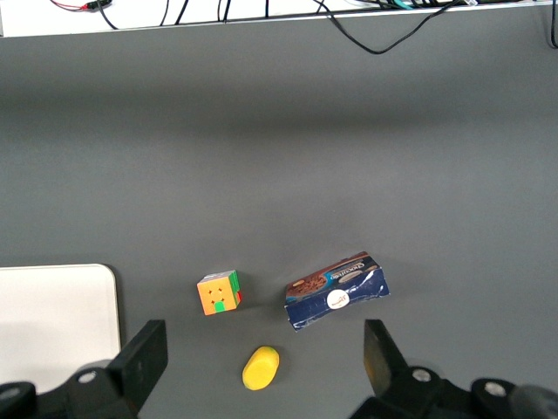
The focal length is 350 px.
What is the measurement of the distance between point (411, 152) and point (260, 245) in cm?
31.5

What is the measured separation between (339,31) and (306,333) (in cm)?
53.9

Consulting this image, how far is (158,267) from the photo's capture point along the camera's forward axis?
633 millimetres

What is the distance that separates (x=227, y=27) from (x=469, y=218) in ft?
1.777

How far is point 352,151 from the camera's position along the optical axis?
613 mm

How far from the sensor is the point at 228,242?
0.626m

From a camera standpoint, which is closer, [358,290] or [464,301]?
[358,290]

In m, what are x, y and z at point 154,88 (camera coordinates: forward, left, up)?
(0.616, 0.230, 0.210)

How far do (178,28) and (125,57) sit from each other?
10.6 cm

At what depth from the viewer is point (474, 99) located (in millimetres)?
602

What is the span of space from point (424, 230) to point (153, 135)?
1.675 ft

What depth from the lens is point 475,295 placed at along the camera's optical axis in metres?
0.620

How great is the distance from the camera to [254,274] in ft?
2.062

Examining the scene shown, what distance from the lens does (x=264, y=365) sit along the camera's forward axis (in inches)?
23.63

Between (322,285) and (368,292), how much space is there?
0.249 feet

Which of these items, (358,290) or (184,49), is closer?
(358,290)

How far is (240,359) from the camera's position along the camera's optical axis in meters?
0.641

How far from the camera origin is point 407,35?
23.55 inches

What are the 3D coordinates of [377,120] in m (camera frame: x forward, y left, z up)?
(0.609, -0.164, 0.153)

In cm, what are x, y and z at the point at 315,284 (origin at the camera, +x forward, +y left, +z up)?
(56.5, -5.0, -12.6)

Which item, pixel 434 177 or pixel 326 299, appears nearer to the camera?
pixel 326 299
